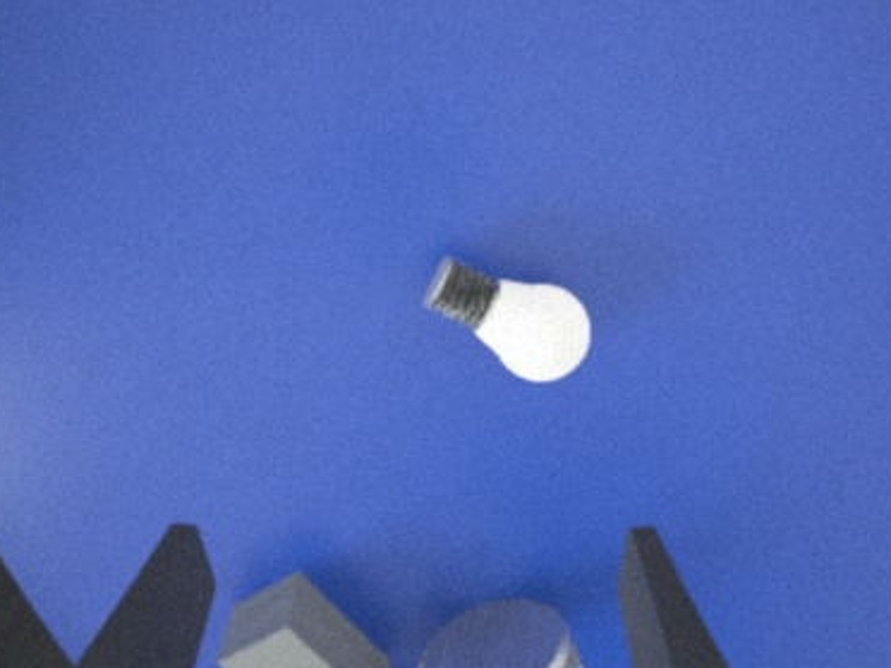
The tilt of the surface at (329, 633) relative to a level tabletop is 90°.
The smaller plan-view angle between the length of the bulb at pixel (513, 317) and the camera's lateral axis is 27°.
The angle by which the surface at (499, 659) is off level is 90°.
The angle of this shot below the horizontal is 71°.
